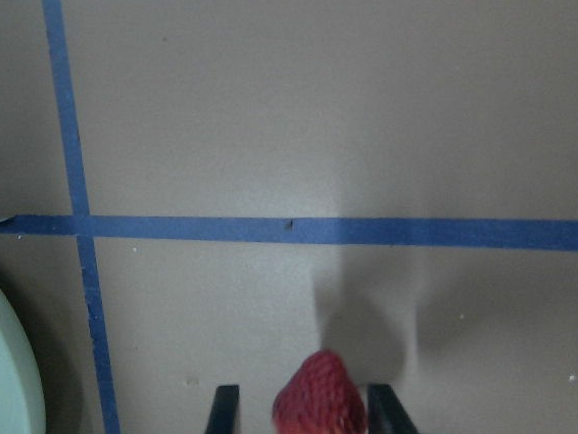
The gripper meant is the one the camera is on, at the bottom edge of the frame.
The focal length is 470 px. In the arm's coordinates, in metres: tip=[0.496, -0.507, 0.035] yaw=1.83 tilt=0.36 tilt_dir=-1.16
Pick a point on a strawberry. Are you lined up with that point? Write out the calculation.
Strawberry: at (319, 410)
Where the gripper would land: (303, 413)
Offset right in the picture ≈ 0.006 m
Offset up in the picture ≈ 0.005 m
Picture right, in the arm's axes = (cos(yaw), sin(yaw)) = (cos(1.83), sin(1.83)) = (-0.256, 0.967)
Picture up, in the arm's axes = (-sin(yaw), cos(yaw)) = (-0.967, -0.256)
Move = offset right × picture right + offset up × picture up = 0.006 × (-0.256, 0.967) + 0.005 × (-0.967, -0.256) = (-0.006, 0.005) m
Target = tip + move = (0.496, -0.507) + (-0.006, 0.005) = (0.490, -0.502) m
Length of the move = √((-0.006)² + 0.005²) = 0.008 m
Lined up (within 0.02 m)? 0.008 < 0.02, so yes
